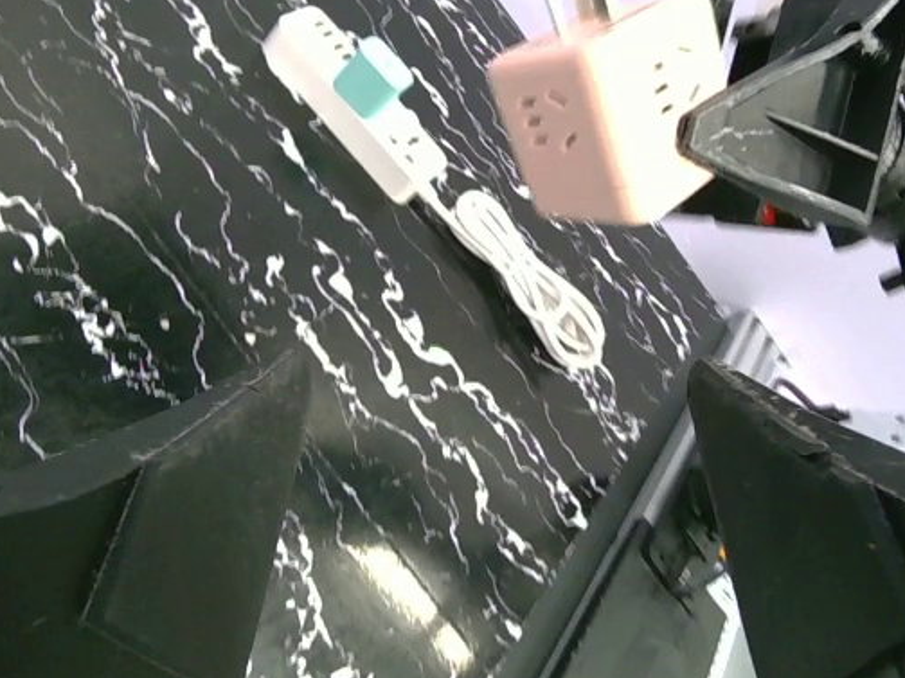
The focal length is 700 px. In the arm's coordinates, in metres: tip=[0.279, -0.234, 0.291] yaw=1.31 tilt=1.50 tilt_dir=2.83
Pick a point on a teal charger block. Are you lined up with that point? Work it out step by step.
Teal charger block: at (373, 80)
Going straight down, the gripper lands at: (133, 595)
Error right in the image ≈ 0.042 m
Error up in the image ≈ 0.340 m
Image right, in the arm's axes = (cos(yaw), sin(yaw)) = (cos(1.31), sin(1.31)) = (0.258, 0.966)
Image up, in the arm's axes = (-sin(yaw), cos(yaw)) = (-0.966, 0.258)
Move = error right × image right + error up × image up = 0.042 × (0.258, 0.966) + 0.340 × (-0.966, 0.258) = (-0.318, 0.128) m
Target = tip + move = (0.279, -0.234) + (-0.318, 0.128) = (-0.039, -0.106) m
Length of the move = √((-0.318)² + 0.128²) = 0.343 m
Lined up (within 0.02 m)? 0.343 ≥ 0.02, so no
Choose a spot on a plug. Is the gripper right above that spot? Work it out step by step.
Plug: at (592, 94)
Going straight down, the gripper lands at: (133, 595)
Error right in the image ≈ 0.018 m
Error up in the image ≈ 0.090 m
Image right, in the arm's axes = (cos(yaw), sin(yaw)) = (cos(1.31), sin(1.31)) = (0.258, 0.966)
Image up, in the arm's axes = (-sin(yaw), cos(yaw)) = (-0.966, 0.258)
Move = error right × image right + error up × image up = 0.018 × (0.258, 0.966) + 0.090 × (-0.966, 0.258) = (-0.082, 0.041) m
Target = tip + move = (0.279, -0.234) + (-0.082, 0.041) = (0.197, -0.193) m
Length of the move = √((-0.082)² + 0.041²) = 0.092 m
Lined up (within 0.02 m)? 0.092 ≥ 0.02, so no
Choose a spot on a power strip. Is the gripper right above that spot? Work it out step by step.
Power strip: at (310, 47)
Going straight down, the gripper lands at: (133, 595)
Error right in the image ≈ 0.002 m
Error up in the image ≈ 0.374 m
Image right, in the arm's axes = (cos(yaw), sin(yaw)) = (cos(1.31), sin(1.31)) = (0.258, 0.966)
Image up, in the arm's axes = (-sin(yaw), cos(yaw)) = (-0.966, 0.258)
Move = error right × image right + error up × image up = 0.002 × (0.258, 0.966) + 0.374 × (-0.966, 0.258) = (-0.361, 0.098) m
Target = tip + move = (0.279, -0.234) + (-0.361, 0.098) = (-0.082, -0.136) m
Length of the move = √((-0.361)² + 0.098²) = 0.374 m
Lined up (within 0.02 m)? 0.374 ≥ 0.02, so no
